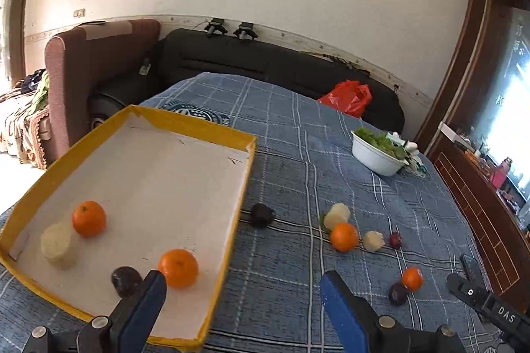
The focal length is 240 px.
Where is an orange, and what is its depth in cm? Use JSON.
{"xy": [177, 265], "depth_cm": 18.9}
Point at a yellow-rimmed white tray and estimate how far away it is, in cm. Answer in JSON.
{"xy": [167, 175], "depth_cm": 30.5}
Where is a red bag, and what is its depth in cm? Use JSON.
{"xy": [350, 98], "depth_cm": 102.7}
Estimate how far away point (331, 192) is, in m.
0.37
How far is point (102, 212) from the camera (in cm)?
21.2
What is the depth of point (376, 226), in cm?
33.9
